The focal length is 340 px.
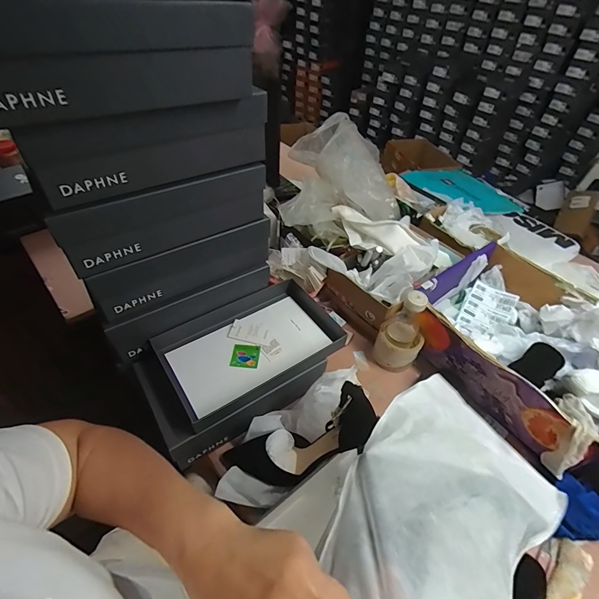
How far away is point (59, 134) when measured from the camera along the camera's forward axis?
1.169ft

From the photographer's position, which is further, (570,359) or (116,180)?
(570,359)

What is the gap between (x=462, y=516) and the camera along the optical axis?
32.3cm

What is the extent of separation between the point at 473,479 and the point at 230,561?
0.866 feet

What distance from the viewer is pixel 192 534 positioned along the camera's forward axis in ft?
0.85

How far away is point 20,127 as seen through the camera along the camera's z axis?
326 millimetres

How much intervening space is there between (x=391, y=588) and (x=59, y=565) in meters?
0.23

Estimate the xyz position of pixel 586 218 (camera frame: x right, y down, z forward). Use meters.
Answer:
(1.805, -0.511, 2.161)

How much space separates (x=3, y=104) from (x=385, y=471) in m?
0.50

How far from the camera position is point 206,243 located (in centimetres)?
54.9

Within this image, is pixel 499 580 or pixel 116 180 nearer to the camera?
pixel 499 580

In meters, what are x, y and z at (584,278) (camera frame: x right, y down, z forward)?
(0.605, -0.045, 0.729)

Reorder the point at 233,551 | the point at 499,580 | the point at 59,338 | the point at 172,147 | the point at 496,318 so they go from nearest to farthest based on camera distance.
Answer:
the point at 233,551, the point at 499,580, the point at 172,147, the point at 496,318, the point at 59,338

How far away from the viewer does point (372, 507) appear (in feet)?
1.01

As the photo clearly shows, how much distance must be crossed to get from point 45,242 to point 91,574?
0.88m

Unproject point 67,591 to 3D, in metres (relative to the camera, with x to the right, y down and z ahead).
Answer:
(-0.156, 0.197, 0.231)

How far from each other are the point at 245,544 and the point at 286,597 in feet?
0.15

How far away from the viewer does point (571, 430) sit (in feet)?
1.73

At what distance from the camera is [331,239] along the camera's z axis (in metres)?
0.84

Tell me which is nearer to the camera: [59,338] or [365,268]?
[365,268]

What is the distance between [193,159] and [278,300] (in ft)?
1.09

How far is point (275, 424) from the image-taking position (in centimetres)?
58.7

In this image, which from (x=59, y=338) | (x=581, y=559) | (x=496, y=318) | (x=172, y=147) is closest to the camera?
(x=172, y=147)
